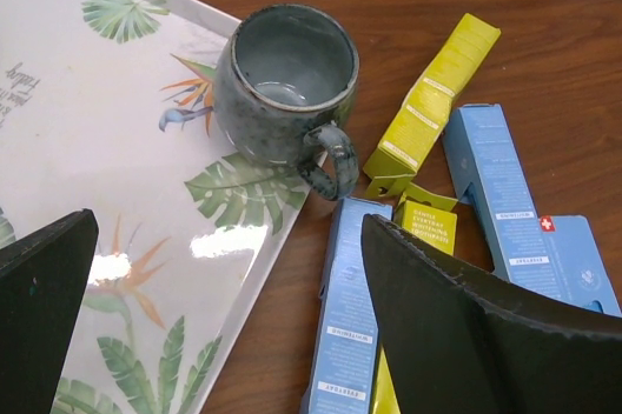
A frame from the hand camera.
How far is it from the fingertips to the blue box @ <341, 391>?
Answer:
163 mm.
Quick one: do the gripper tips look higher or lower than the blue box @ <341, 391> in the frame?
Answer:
Higher.
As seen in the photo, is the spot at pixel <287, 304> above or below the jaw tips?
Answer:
Below.
